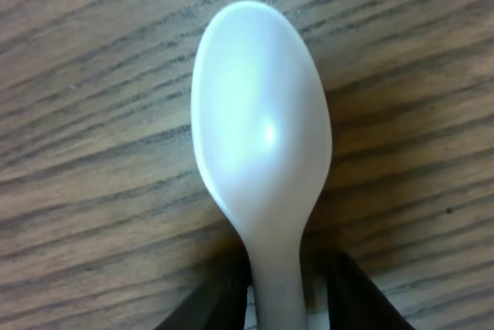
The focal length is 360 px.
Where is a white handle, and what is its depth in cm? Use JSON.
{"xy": [280, 307], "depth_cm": 8.9}
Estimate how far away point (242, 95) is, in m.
0.081
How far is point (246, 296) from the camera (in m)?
0.093
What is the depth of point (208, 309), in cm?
6.3
